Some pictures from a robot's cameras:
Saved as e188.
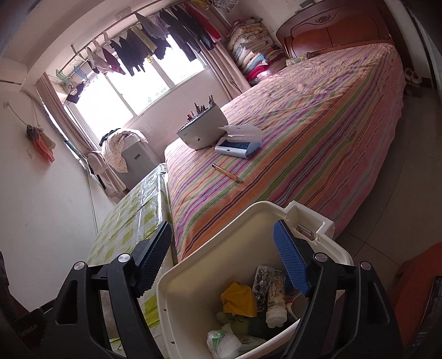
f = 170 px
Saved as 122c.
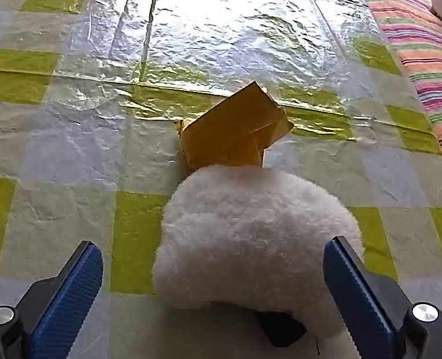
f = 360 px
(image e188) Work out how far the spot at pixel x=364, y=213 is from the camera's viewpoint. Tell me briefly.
0.48 m or so.

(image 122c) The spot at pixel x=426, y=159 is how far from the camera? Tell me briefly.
0.27 m from the camera.

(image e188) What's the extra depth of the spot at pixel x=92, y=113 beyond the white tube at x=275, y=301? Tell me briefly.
I'd say 1.77 m.

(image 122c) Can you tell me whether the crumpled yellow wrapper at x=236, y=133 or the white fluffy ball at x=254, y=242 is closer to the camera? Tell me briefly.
Pretty sure it's the white fluffy ball.

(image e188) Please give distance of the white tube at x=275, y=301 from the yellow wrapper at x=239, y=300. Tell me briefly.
~0.06 m

